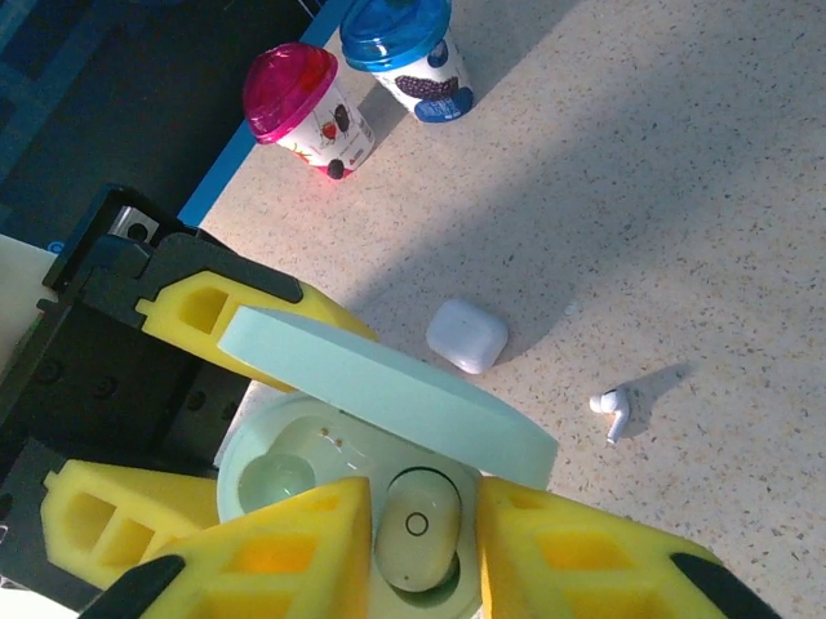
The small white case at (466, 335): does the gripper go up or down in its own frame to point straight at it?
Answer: down
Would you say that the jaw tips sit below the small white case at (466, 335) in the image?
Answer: yes
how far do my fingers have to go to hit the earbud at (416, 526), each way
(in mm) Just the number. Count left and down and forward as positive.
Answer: +1, +2, -4
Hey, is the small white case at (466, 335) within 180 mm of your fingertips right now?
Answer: no
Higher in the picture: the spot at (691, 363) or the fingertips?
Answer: the spot at (691, 363)
